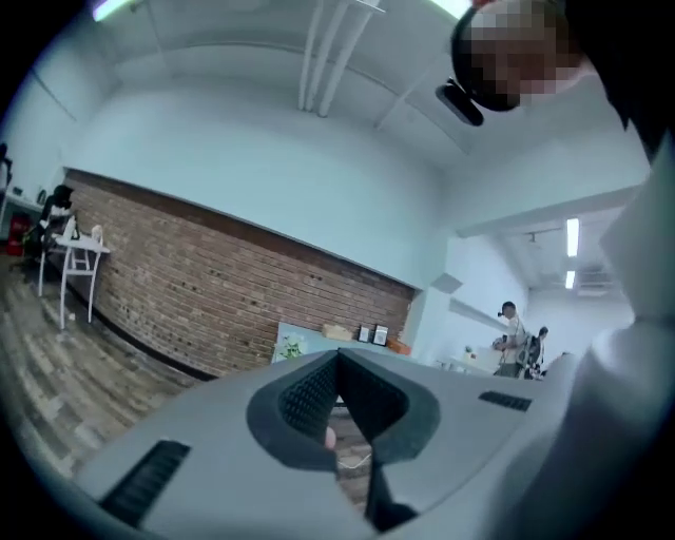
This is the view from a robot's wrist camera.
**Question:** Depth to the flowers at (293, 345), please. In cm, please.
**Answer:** Around 71.9 centimeters.

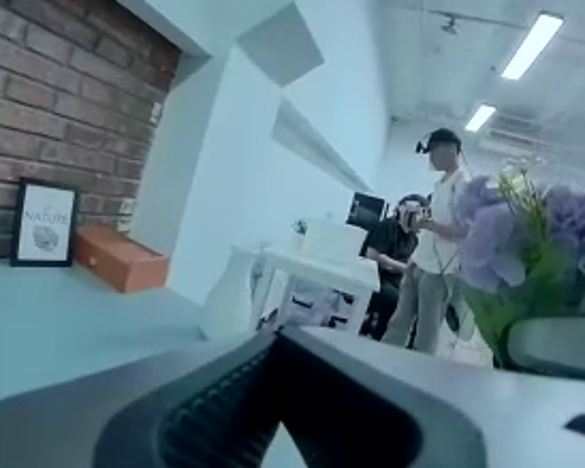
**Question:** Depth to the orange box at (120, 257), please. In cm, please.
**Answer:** Around 71.5 centimeters.

